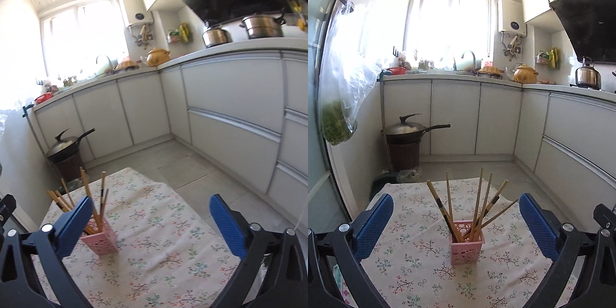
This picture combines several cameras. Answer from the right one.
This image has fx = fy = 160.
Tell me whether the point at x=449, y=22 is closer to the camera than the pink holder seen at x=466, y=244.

No.

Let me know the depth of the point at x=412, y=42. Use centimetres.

The depth is 147.6 centimetres.

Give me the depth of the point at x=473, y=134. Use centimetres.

About 136.0 centimetres from the camera.

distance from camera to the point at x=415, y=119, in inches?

The point at x=415, y=119 sits about 48.0 inches away.

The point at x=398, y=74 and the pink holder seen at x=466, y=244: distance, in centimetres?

Estimated: 130.8 centimetres.

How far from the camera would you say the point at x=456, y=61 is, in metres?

1.448 metres, roughly.

